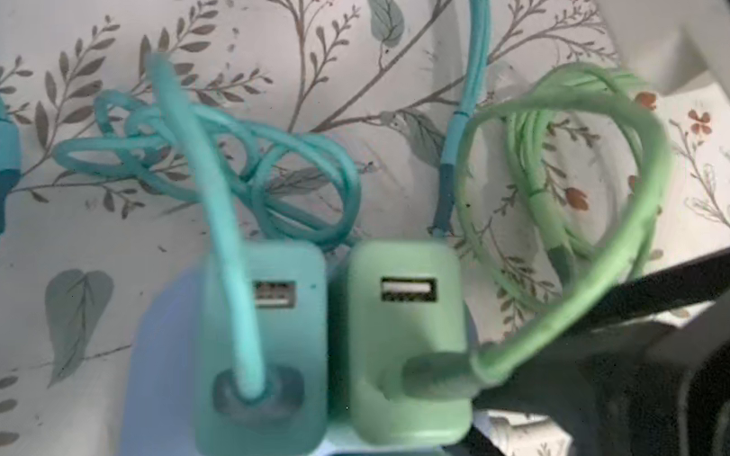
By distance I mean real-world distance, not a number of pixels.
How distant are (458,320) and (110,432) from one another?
0.371 feet

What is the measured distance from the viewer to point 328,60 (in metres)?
0.23

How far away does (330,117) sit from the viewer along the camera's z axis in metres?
0.22

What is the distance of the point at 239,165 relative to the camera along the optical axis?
0.21m

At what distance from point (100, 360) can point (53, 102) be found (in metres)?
0.08

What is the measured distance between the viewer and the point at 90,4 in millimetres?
215

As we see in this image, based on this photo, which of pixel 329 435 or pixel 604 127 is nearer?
pixel 329 435

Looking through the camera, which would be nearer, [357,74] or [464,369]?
[464,369]

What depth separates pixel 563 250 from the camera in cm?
20.5

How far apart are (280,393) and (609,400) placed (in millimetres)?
60

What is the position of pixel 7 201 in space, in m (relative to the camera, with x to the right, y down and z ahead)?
(-0.110, -0.009, 0.193)

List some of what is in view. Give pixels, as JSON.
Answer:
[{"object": "pale blue socket block", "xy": [161, 388]}]

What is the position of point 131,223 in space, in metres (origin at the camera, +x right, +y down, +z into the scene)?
(-0.074, -0.002, 0.199)

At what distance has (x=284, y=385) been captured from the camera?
121 millimetres

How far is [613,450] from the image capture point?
3.92 inches

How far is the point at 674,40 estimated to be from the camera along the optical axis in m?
0.10

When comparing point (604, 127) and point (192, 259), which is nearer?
point (192, 259)
